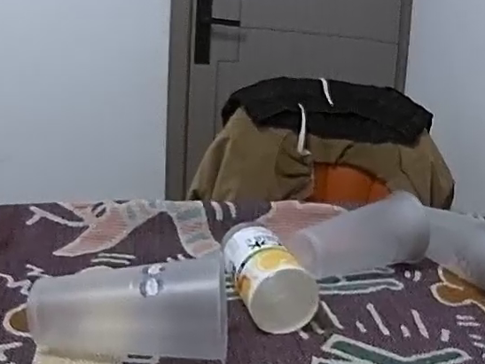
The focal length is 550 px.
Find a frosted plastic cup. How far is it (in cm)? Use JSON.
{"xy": [155, 311], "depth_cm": 39.9}
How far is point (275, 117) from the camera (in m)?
1.26
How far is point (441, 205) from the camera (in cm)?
124.5
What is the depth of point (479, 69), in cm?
148.0
